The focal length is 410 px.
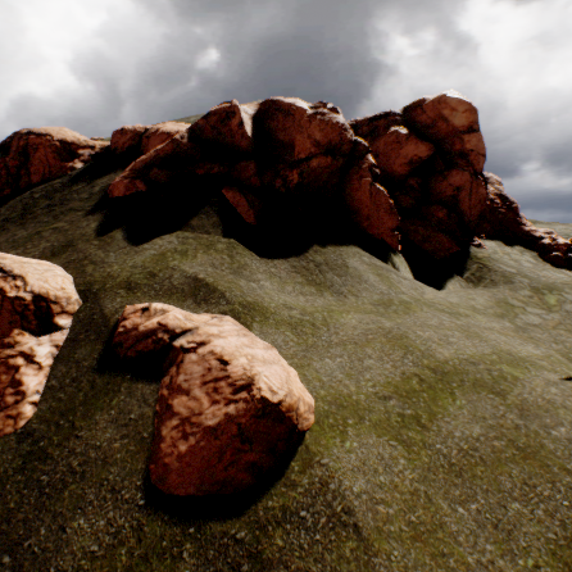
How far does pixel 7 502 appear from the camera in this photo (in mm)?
6510

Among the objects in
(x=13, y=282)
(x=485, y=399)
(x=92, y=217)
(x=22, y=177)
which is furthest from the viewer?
(x=22, y=177)

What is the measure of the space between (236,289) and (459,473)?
6.10 m

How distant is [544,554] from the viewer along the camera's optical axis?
657 centimetres

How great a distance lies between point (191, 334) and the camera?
8.46m

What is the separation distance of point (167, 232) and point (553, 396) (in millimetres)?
10916

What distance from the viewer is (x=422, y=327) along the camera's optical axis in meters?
11.2

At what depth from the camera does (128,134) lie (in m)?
18.8

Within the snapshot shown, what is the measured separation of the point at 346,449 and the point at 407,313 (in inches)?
240

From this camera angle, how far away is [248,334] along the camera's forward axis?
9078 millimetres

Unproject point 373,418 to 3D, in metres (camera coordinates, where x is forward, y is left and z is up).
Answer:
(7.72, -1.57, -2.37)

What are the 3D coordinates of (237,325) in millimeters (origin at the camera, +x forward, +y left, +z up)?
(9317, 1103, -851)

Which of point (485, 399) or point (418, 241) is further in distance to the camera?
point (418, 241)

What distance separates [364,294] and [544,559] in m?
7.48

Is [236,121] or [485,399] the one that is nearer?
[485,399]

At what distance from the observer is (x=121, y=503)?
245 inches

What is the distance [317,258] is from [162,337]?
20.9 ft

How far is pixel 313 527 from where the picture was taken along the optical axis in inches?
232

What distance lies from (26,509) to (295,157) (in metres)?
12.9

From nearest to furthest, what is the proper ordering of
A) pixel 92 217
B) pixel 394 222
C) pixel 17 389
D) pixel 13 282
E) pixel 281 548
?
1. pixel 281 548
2. pixel 17 389
3. pixel 13 282
4. pixel 92 217
5. pixel 394 222

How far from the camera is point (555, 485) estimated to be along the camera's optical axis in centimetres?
749

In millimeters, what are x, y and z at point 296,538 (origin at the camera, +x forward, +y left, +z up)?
(5767, -129, -3339)
